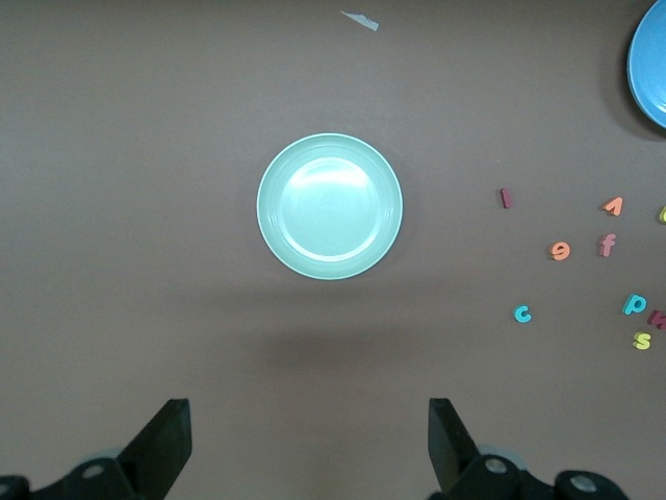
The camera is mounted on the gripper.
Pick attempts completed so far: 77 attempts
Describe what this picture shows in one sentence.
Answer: A pale green plate sits on a grey-brown surface with small colourful letters to its right, part of a blue dish at the top right corner, and two black gripper fingers at the bottom.
Find the depth of the surface at (586,381). Reply in plain English.
Answer: The depth is 60.8 centimeters.
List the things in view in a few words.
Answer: Pale green plate, blue dish, colourful letters, light-coloured scrap, black gripper fingers
Report the depth value at the surface at (187,276). Reply in plain English.
Answer: Somewhere near 58.4 centimeters.
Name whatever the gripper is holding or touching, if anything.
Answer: Nothing
Estimate the distance from the camera to the green plate at pixel (330,206). Reply in plain English.
Answer: Roughly 56.6 centimeters.
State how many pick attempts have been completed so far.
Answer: 77 attempts have been completed so far.
What's the z-distance of the surface at (204,52) from the camera? Reply in plain English.
Answer: I'd say 54.6 centimeters.
